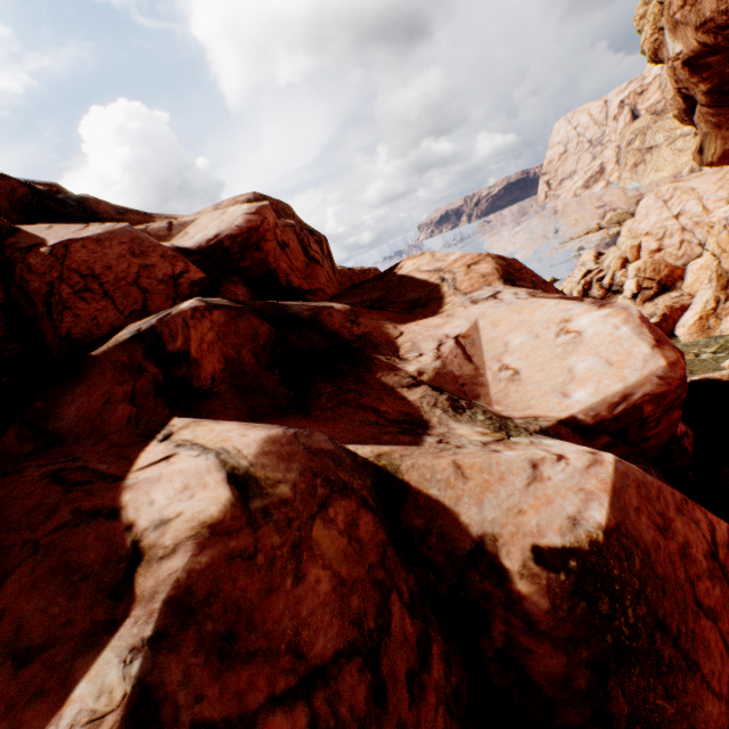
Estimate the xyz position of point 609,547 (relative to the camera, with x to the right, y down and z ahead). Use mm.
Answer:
(3725, 2774, 5531)

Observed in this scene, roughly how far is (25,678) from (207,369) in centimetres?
674

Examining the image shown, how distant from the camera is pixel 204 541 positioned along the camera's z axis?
456 centimetres

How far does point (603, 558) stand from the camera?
537cm

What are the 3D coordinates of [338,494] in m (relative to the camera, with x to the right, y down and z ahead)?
(-0.41, 2.07, 5.79)

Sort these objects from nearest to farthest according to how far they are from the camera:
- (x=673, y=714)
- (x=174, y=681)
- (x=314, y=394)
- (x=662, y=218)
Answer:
(x=174, y=681) → (x=673, y=714) → (x=314, y=394) → (x=662, y=218)

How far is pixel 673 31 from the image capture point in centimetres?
2033

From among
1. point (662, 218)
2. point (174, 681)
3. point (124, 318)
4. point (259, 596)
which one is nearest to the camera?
point (174, 681)

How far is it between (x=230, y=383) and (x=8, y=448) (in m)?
4.59

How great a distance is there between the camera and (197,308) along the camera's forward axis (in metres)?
9.36

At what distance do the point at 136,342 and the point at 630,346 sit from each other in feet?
41.4

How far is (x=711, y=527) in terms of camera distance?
22.5ft

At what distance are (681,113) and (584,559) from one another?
3545 cm

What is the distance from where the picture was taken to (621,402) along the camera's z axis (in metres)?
9.20

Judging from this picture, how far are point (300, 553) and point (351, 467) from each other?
1.81 meters

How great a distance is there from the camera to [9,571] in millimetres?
4355

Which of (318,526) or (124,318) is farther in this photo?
(124,318)

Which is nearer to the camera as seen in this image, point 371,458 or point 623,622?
point 623,622

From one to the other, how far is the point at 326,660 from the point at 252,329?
26.5 ft

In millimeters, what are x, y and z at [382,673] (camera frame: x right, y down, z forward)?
(224, 3917, 4617)

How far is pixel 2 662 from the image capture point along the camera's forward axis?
355cm

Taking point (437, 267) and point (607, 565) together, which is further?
point (437, 267)

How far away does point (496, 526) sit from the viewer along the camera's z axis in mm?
6066
